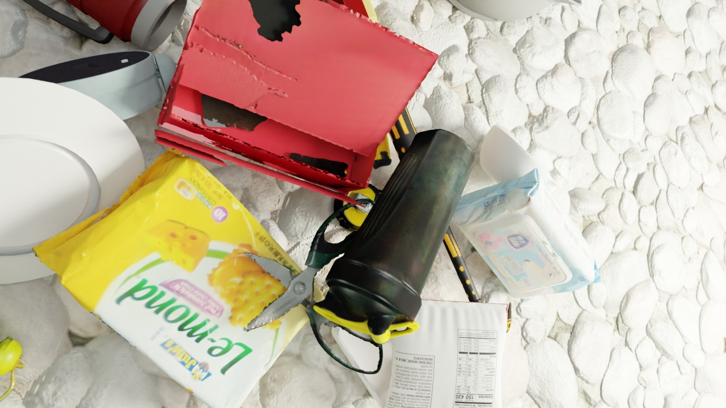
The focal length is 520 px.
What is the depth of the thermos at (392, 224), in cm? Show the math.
Edges: (448, 131), (352, 322)
True span parallel to the image plane ≈ 21.8 cm
Span in the image = sqrt((448 - 352)^2 + (322 - 131)^2) = 214 px
Depth = focal length * true span / span in the image = 520 * 21.8 / 214 = 53.0 cm
